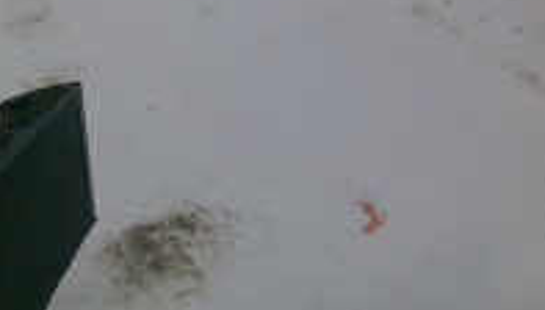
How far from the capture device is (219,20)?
222 millimetres

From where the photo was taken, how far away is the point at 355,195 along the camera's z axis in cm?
16.7

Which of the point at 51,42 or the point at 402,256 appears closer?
the point at 402,256

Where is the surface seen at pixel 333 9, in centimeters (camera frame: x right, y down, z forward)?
(2.4, -5.8, 23.5)

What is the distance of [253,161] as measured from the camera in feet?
0.566

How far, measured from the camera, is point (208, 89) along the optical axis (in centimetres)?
19.4

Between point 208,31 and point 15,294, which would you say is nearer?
point 15,294

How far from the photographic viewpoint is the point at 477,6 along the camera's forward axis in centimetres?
24.5

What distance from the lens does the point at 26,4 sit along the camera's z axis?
0.220 meters

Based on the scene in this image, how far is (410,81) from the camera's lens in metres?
0.206

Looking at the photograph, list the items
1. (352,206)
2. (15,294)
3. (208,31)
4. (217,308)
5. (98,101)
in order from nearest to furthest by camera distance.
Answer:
1. (15,294)
2. (217,308)
3. (352,206)
4. (98,101)
5. (208,31)

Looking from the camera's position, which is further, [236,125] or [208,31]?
[208,31]

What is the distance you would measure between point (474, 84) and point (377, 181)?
6.3cm

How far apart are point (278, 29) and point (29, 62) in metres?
0.088

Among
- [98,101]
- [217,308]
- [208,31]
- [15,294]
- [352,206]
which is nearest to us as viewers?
[15,294]

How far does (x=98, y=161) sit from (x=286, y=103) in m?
0.061

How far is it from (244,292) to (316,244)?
23 mm

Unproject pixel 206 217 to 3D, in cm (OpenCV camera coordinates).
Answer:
(-1.7, 1.6, 15.7)

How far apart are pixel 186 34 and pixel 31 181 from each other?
0.146 m

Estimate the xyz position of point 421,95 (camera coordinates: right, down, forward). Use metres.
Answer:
(0.050, -0.020, 0.201)

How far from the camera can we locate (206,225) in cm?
15.5

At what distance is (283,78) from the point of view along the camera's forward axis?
0.660 feet
